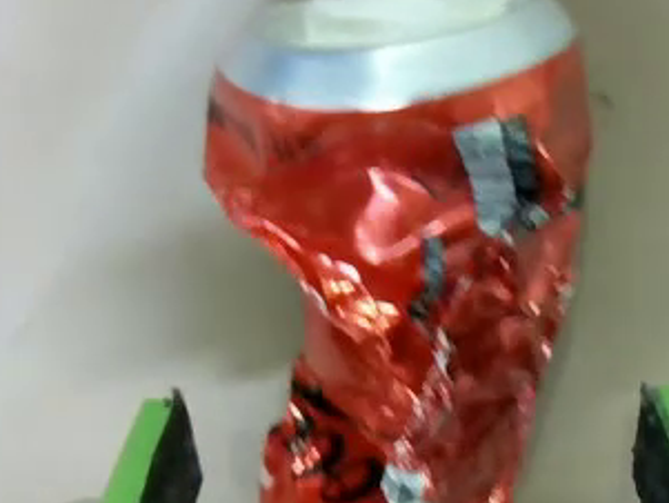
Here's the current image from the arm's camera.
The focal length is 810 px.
Q: For this image, determine the depth of the red can at (405,401).
A: Approximately 4.8 inches
Q: How much distance separates the camera from the surface at (490,326)?
A: Approximately 4.5 inches
Q: I want to know how far the surface at (463,25) is from the surface at (643,114).
A: Approximately 2.3 inches
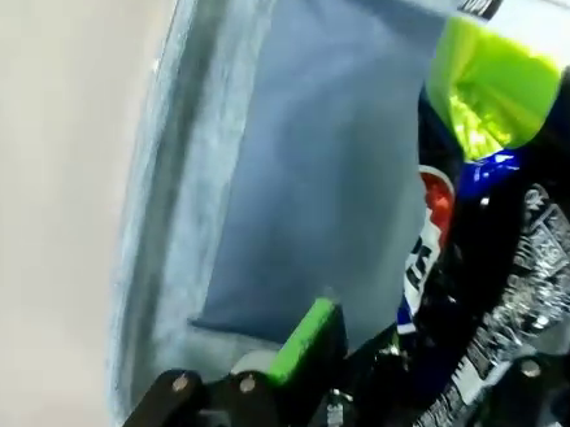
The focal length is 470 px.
Q: For this image, determine the depth of the surface at (295,17).
A: Approximately 9.5 inches
Q: How much distance separates the camera from the blue can at (512,262)?
A: Approximately 3.7 inches
Q: I want to know how far the blue can at (512,262) is from the surface at (248,142).
A: Approximately 6.9 inches
